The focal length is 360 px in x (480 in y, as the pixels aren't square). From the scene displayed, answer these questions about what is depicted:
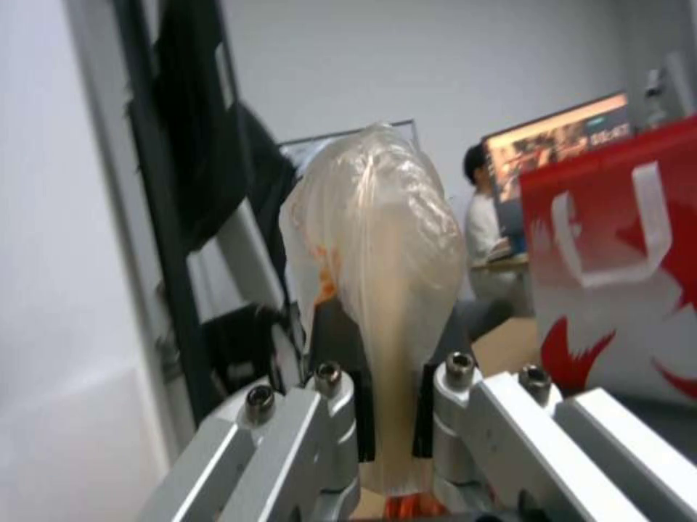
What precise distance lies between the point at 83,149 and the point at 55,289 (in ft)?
0.51

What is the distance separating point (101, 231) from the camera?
51.9 cm

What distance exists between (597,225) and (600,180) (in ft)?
0.15

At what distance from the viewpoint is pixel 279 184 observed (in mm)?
1370

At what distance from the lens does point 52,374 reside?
0.50 m

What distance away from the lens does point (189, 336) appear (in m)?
0.73

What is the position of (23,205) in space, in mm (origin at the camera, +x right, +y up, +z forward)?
(-447, 62, 480)

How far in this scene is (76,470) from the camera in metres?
0.50

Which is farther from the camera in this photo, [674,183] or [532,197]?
[532,197]

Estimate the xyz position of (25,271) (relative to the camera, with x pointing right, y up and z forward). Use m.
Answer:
(-0.448, -0.007, 0.483)

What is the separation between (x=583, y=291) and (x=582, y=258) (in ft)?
0.13

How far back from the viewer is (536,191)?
0.56 metres

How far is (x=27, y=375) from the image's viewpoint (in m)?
0.49

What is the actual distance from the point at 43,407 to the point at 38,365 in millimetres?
46

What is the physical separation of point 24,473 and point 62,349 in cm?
13.1

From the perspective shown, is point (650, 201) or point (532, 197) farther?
point (532, 197)

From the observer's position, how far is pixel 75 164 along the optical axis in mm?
503

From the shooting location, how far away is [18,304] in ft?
1.58

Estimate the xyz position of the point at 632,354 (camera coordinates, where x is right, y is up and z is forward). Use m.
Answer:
(0.397, -0.094, 0.490)

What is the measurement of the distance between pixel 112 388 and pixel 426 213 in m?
0.57
